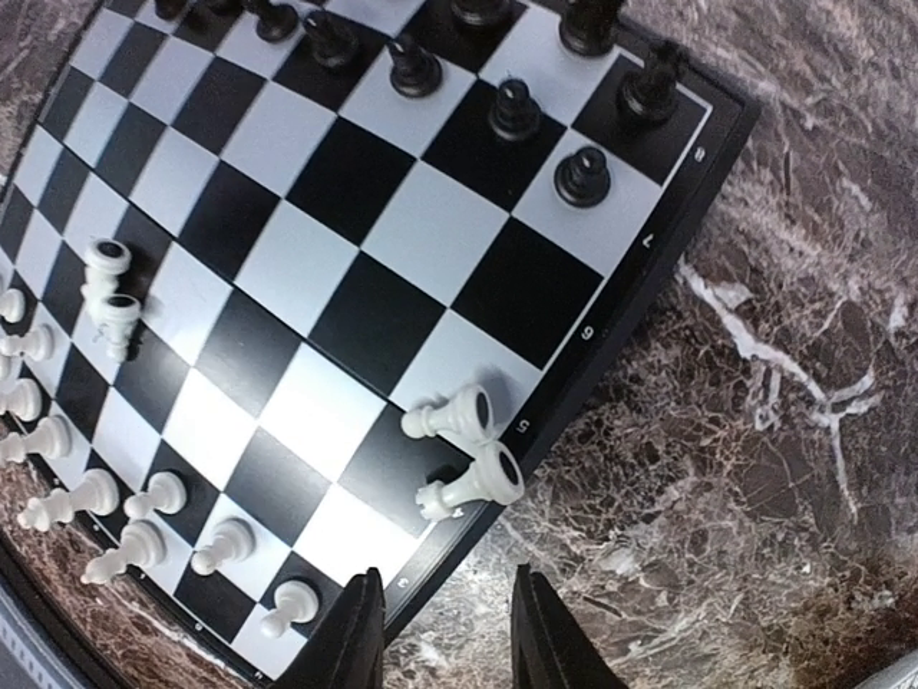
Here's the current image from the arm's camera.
tool-frame planar TCP move to the toppled pawn at column 294, row 596 - 52 mm left, then 53 mm down
gap fingertips the small white chessman at column 141, row 549 - 134 mm
fingertip aim correction toward the black chessmen at column 416, row 75 - 9 mm left, then 103 mm up
